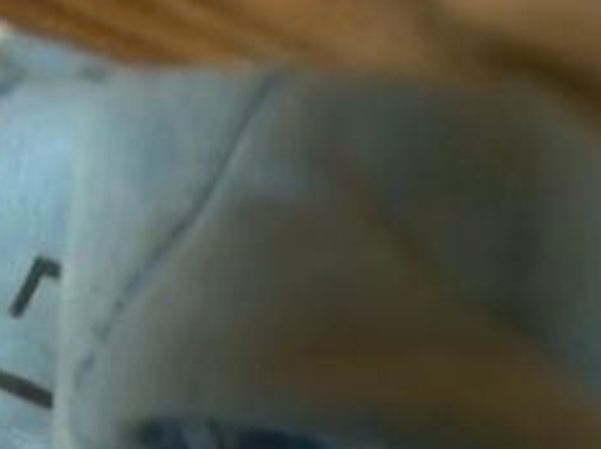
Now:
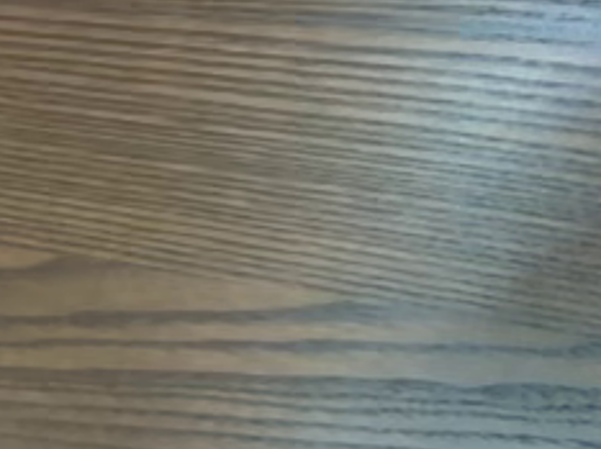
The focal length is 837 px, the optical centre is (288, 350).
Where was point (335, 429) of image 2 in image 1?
out of view
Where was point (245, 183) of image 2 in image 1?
out of view
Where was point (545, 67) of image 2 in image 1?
out of view
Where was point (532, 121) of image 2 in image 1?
out of view
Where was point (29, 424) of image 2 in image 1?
out of view
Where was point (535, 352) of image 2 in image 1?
out of view
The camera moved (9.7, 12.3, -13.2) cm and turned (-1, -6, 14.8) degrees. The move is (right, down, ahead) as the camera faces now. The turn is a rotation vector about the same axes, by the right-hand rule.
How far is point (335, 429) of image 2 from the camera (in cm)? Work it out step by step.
Same point in image 1: out of view, so can't triangulate
Depth by eye ≈ 27.4 cm
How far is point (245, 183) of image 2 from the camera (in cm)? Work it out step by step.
Same point in image 1: out of view, so can't triangulate
Depth by eye ≈ 26.1 cm
